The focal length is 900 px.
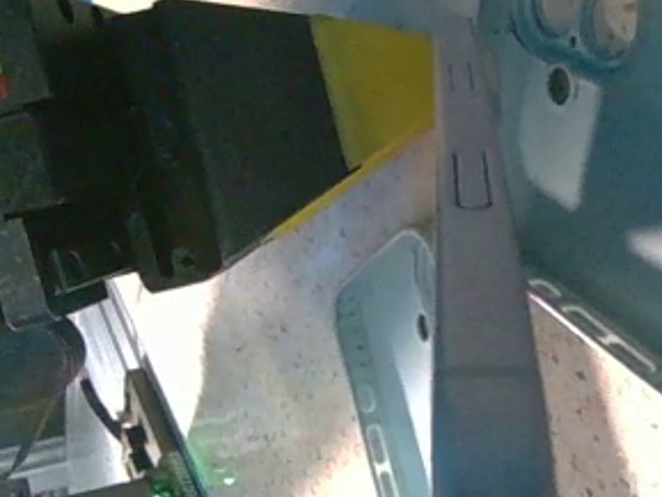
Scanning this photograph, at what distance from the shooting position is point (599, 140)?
0.179 meters

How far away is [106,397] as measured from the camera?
0.644 meters

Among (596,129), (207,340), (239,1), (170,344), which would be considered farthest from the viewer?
(170,344)

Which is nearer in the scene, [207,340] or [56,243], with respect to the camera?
[56,243]

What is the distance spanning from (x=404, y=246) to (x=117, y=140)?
0.076m

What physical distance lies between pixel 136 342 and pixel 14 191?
0.393 metres

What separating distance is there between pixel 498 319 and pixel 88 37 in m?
0.153

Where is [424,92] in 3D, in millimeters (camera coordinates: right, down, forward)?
(22, -36, 209)

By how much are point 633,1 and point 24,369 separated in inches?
7.80

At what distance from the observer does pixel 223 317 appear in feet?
1.366

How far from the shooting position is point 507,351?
0.074 meters

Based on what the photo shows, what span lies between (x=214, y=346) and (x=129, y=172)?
230mm

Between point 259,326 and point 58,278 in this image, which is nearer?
point 58,278

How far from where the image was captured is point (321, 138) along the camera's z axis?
0.663 ft

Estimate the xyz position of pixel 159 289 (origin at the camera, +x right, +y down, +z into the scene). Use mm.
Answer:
(-39, 10, 219)

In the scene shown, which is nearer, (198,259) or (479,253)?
(479,253)

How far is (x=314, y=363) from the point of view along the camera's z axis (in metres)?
0.327

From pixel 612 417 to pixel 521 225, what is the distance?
0.049 meters

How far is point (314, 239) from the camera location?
12.37 inches

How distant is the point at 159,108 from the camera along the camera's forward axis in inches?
8.24

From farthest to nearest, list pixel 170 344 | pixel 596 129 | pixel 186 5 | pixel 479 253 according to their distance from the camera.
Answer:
pixel 170 344, pixel 186 5, pixel 596 129, pixel 479 253

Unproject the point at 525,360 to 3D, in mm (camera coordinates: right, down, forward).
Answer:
(16, 9, 73)

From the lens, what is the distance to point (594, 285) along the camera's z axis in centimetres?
18.5
